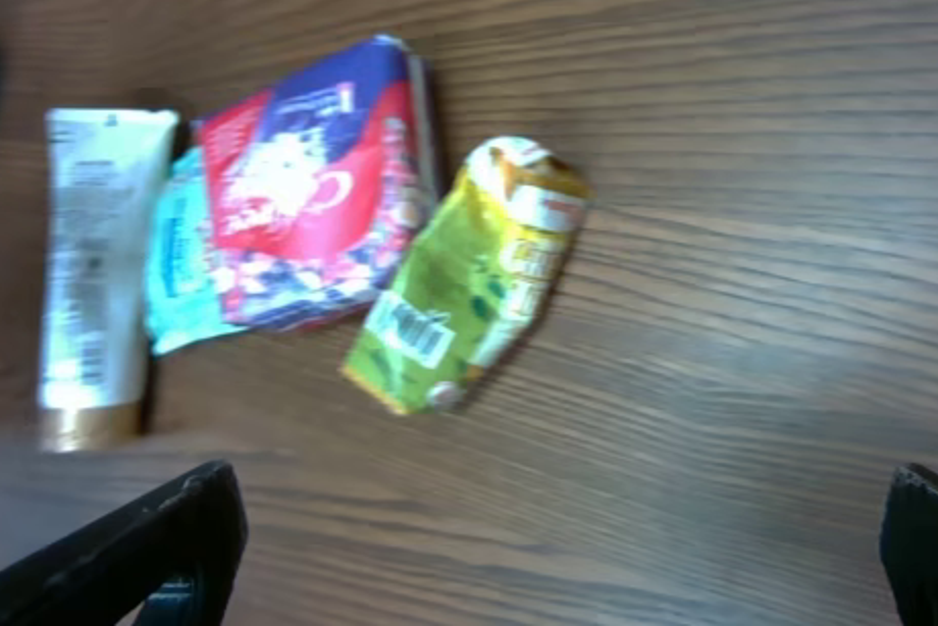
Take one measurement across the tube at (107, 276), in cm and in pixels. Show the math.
Actual size ≈ 21.1 cm
Edges: (102, 447), (112, 110)
Apparent size = √((112 − 102)² + (447 − 110)²) = 337 px
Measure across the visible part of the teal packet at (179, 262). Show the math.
Actual size ≈ 9.4 cm
Edges: (161, 191), (199, 340)
Apparent size = √((199 − 161)² + (340 − 191)²) = 154 px
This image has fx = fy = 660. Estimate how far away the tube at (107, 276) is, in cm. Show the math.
Distance = focal length × actual size ÷ apparent size = 660 × 21.1 ÷ 337 = 41.3 cm
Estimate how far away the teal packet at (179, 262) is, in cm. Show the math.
Distance = focal length × actual size ÷ apparent size = 660 × 9.4 ÷ 154 = 40.3 cm
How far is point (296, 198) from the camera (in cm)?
31.5
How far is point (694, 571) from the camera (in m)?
0.286
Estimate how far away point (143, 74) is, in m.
0.464
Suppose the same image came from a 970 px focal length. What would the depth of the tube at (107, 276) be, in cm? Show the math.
Distance = focal length × actual size ÷ apparent size = 970 × 21.1 ÷ 337 = 60.7 cm
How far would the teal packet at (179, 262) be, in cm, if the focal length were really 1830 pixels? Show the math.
Distance = focal length × actual size ÷ apparent size = 1830 × 9.4 ÷ 154 = 111.7 cm
